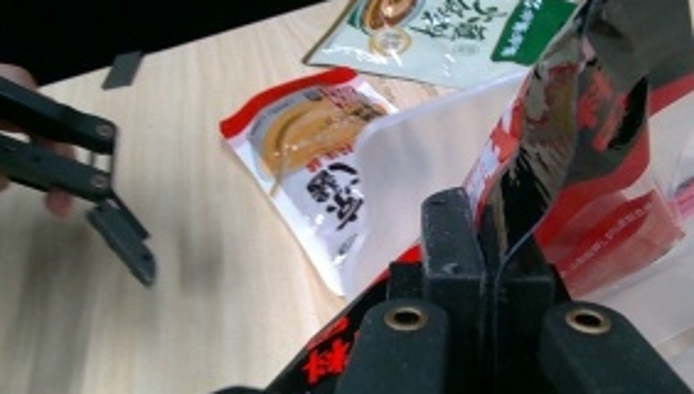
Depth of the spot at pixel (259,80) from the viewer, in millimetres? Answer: The depth is 381 millimetres.
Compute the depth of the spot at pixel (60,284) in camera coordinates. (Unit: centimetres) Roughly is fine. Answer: Close to 29 centimetres.
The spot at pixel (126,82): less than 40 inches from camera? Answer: Yes.
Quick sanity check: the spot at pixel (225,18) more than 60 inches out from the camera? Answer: No.
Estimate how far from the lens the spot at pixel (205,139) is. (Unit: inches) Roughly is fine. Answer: Close to 14 inches.
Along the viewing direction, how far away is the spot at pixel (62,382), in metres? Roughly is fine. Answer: I'd say 0.25 metres.
